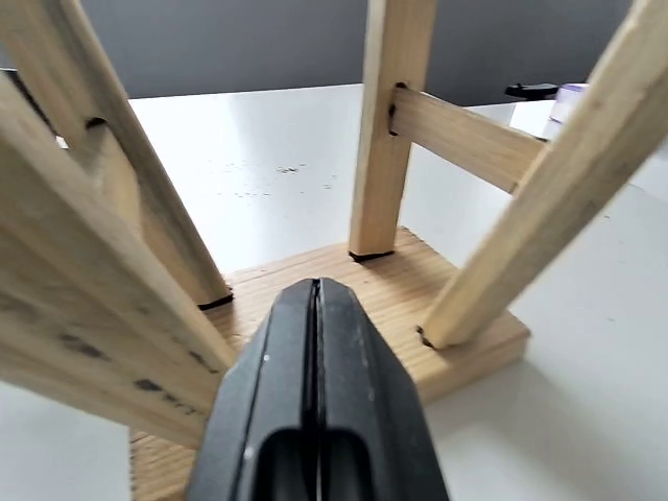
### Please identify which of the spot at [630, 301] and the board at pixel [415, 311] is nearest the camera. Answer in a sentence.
Out of the spot at [630, 301] and the board at pixel [415, 311], closest to the camera is the board at pixel [415, 311].

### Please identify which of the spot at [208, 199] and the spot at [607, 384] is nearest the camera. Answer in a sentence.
Out of the spot at [208, 199] and the spot at [607, 384], closest to the camera is the spot at [607, 384].

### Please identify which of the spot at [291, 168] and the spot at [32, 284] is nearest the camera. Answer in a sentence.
Out of the spot at [291, 168] and the spot at [32, 284], closest to the camera is the spot at [32, 284].

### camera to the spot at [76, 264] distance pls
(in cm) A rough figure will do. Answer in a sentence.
The camera is separated from the spot at [76, 264] by 7 cm.

